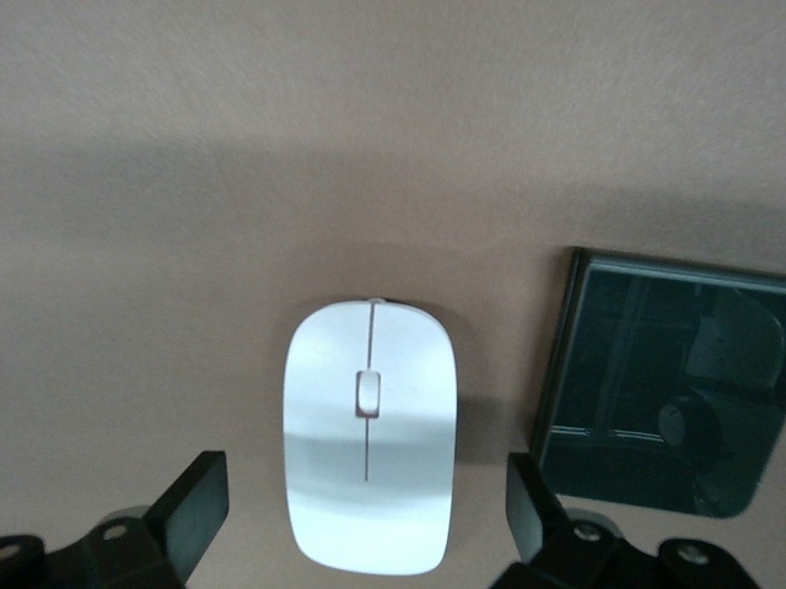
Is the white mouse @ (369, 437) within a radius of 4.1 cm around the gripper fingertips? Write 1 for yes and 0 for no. 1
